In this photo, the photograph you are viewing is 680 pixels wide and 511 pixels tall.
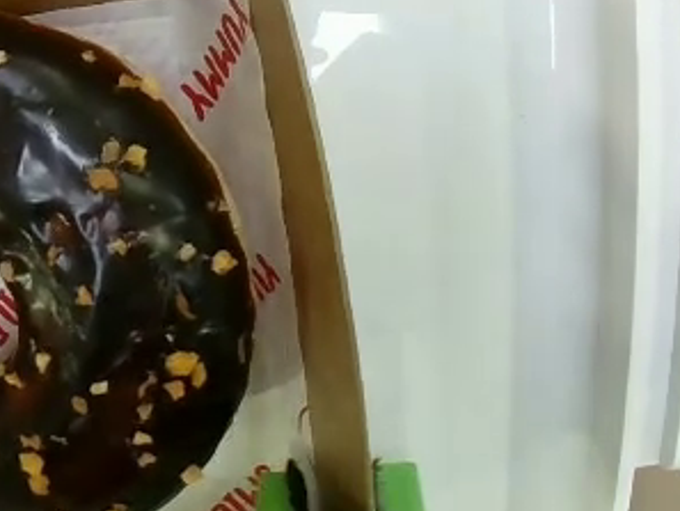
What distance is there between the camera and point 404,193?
145mm

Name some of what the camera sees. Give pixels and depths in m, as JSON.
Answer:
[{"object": "box", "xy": [291, 179], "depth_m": 0.132}]

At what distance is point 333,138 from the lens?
0.462ft

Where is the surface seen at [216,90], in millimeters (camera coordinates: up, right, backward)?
(28, -20, -136)

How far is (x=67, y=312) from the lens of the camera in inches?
4.47

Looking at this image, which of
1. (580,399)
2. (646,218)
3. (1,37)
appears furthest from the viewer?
(580,399)

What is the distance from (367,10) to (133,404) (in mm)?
74

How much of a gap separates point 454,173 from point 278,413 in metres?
0.055

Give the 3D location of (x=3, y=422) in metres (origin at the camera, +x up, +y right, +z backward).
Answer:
(-0.026, -0.051, -0.118)

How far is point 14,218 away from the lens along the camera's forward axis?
0.111 metres

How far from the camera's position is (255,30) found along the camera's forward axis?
13.0 centimetres

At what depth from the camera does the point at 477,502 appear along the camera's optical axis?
0.549ft

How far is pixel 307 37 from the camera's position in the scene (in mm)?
135

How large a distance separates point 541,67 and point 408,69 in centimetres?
2.4

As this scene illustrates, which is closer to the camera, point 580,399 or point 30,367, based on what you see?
point 30,367

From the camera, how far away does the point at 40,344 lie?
119mm

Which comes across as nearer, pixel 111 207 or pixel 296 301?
pixel 111 207

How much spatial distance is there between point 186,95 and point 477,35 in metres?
0.050
